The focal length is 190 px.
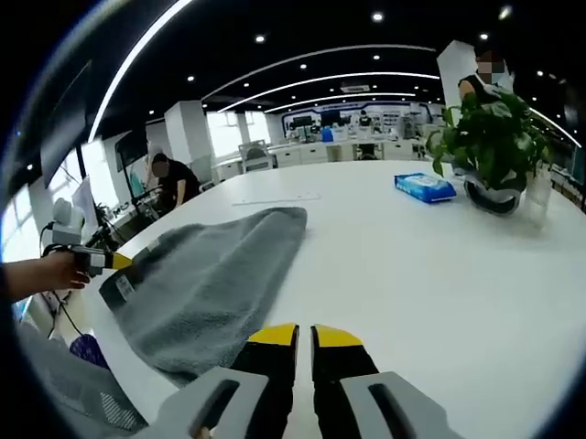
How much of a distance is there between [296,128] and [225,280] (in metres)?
5.955

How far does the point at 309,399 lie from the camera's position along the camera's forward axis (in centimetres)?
11.4

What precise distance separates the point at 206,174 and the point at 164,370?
2409mm

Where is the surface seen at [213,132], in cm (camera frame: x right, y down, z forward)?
(-254.2, -297.3, 460.1)

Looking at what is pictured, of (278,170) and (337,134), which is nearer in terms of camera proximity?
(278,170)

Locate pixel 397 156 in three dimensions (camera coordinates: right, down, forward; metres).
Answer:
(1.274, -1.037, 2.194)

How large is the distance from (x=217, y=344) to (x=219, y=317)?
0.114 ft

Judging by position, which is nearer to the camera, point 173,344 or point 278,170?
point 173,344

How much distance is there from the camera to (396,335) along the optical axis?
0.498 ft

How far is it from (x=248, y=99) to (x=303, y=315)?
6.065m

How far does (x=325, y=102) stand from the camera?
18.338 ft

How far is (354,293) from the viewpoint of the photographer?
213mm

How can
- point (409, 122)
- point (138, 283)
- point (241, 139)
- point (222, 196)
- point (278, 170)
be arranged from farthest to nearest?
1. point (241, 139)
2. point (409, 122)
3. point (278, 170)
4. point (222, 196)
5. point (138, 283)

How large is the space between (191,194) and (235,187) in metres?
1.298

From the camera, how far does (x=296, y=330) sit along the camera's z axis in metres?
0.097

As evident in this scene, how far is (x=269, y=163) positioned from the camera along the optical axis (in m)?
2.736

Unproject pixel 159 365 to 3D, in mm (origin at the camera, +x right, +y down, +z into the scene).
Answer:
(-155, 142, 131)

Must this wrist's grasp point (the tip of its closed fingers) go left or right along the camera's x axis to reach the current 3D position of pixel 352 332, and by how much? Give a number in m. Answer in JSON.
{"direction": "right", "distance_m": 0.039}

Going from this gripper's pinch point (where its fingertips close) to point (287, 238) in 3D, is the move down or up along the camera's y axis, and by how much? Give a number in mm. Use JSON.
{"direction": "up", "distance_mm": 49}

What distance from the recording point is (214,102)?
12.897 feet

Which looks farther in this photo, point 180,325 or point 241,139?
point 241,139

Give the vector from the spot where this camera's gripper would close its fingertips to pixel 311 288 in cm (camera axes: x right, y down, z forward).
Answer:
(0.1, 1.1, 10.6)

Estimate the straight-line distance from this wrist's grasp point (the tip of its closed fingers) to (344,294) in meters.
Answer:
0.098

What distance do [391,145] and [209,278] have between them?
8.669ft

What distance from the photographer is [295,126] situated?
5.183 meters

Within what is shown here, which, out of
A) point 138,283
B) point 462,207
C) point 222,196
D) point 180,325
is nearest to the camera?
point 180,325

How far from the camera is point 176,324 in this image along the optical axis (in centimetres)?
17.9
